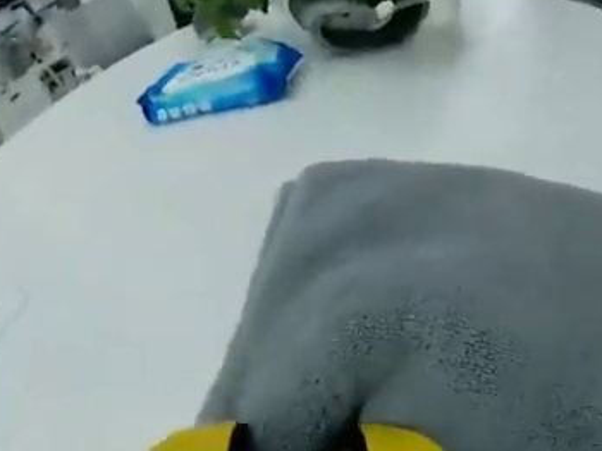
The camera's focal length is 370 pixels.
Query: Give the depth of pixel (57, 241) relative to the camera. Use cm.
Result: 25.8 cm
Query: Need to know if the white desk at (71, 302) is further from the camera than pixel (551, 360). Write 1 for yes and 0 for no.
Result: 1
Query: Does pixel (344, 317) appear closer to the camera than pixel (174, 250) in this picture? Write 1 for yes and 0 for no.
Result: 1
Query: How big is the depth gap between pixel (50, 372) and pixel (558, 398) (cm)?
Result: 7.5 cm
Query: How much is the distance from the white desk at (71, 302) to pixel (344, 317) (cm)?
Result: 18.7 cm
